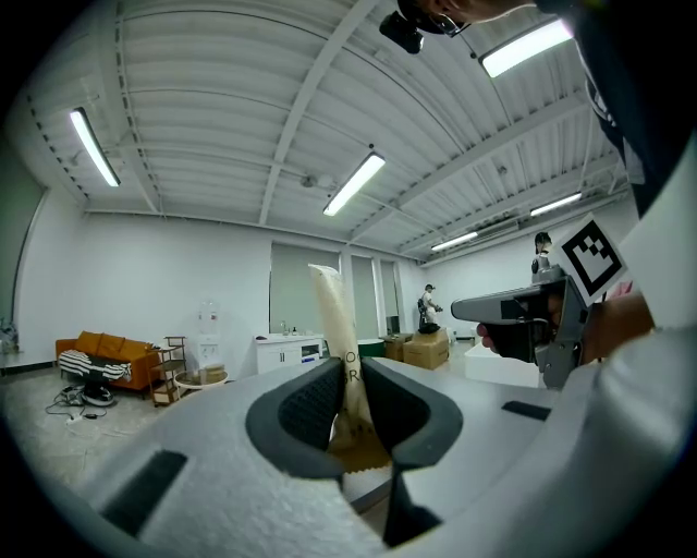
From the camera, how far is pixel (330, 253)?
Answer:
3.81 metres
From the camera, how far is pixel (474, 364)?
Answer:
1.36 metres
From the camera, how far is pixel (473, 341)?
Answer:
3.70 metres
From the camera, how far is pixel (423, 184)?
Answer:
2.15 metres
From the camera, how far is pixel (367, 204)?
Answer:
2.75 metres
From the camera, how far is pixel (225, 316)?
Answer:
2.28 metres
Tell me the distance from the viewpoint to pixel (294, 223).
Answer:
3.09 metres
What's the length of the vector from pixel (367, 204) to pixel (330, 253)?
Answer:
1.49 metres
